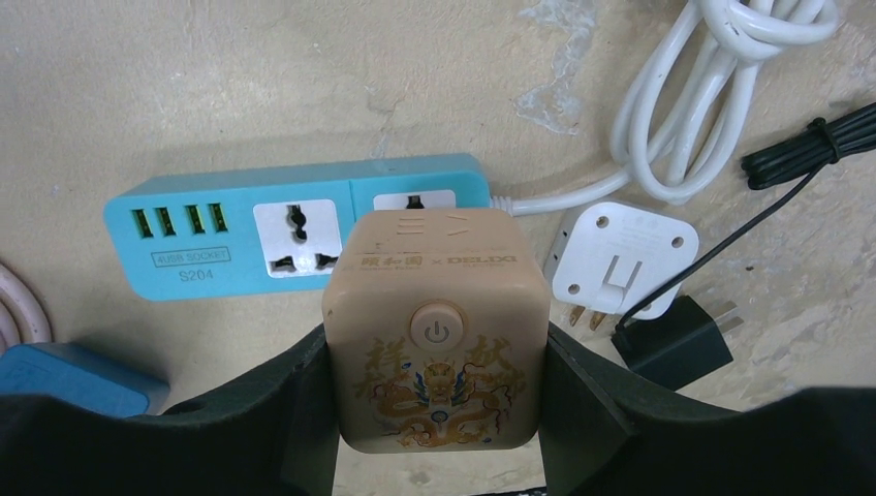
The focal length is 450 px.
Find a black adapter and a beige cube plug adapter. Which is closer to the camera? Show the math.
Black adapter: pixel (674, 350), depth ≈ 22.5 cm
Beige cube plug adapter: pixel (436, 299), depth ≈ 10.7 cm
Depths: 10.7 < 22.5
Answer: beige cube plug adapter
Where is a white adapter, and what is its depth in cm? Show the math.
Location: (625, 247)
Opposite edges: (555, 241), (673, 276)
Apparent size = √((673 − 555)² + (276 − 241)²) = 123 px
Real size ≈ 6.1 cm
Distance = focal length × real size ÷ apparent size = 450 × 6.1 ÷ 123 = 22.3 cm
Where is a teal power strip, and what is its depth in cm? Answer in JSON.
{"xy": [232, 233], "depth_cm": 18.6}
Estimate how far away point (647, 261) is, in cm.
21.7
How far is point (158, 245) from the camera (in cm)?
18.6
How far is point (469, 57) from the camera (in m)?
0.191
